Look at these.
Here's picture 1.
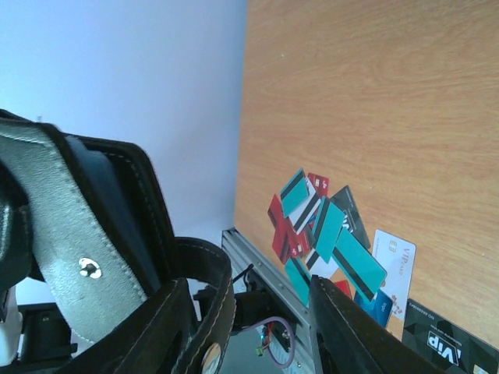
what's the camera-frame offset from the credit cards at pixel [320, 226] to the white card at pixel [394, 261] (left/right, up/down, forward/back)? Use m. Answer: right by 0.052 meters, then down by 0.022 meters, then back by 0.123 meters
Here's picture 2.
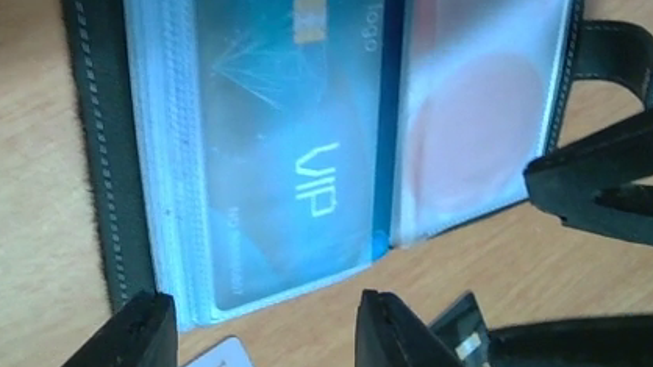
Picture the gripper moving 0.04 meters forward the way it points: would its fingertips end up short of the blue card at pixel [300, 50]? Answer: yes
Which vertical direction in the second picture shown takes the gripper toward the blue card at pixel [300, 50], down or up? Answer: up
